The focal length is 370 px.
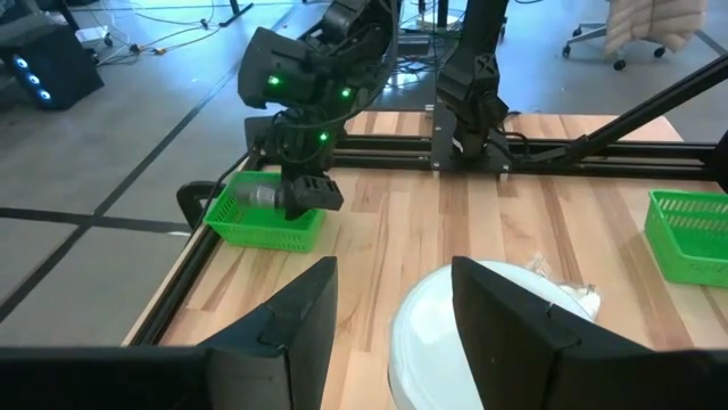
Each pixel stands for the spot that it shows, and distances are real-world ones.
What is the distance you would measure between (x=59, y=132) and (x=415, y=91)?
8.437ft

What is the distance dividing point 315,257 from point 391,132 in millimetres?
317

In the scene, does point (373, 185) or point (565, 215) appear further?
point (373, 185)

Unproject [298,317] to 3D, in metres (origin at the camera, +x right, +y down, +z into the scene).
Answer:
(-0.012, 0.020, 0.067)

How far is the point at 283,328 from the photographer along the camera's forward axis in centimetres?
6.3

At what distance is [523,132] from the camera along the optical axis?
26.25 inches

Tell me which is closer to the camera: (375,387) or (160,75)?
(375,387)

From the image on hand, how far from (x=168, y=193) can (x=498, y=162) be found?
195.6 cm

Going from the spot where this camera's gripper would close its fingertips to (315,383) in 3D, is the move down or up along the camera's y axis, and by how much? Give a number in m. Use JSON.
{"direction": "down", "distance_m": 0.018}

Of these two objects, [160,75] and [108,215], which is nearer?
[108,215]

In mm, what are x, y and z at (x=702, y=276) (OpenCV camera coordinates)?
(378, 76, 409)

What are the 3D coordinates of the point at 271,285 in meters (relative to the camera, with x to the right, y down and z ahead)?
(-0.123, 0.099, 0.477)

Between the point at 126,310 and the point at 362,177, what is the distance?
139.5 centimetres

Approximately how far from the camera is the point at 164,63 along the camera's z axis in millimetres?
3423

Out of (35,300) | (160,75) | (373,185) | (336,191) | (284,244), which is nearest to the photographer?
(336,191)

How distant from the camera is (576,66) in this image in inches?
102.22

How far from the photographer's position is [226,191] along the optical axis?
53.7 cm

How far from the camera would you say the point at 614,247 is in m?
0.47

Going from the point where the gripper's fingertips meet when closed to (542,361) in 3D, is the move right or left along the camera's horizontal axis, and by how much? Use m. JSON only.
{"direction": "right", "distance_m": 0.020}

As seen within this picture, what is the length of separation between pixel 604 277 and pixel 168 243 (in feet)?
5.92

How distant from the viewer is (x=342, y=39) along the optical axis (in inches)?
15.18

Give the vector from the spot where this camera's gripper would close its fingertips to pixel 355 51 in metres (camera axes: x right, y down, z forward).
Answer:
(-0.022, -0.184, 0.277)

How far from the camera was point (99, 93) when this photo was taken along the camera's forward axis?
306.5cm

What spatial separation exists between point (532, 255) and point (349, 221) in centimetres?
25.5

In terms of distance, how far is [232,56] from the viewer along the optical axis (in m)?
3.42

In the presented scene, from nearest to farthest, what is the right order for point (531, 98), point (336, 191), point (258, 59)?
point (258, 59)
point (336, 191)
point (531, 98)

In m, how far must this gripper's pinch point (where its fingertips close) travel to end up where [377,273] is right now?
0.37
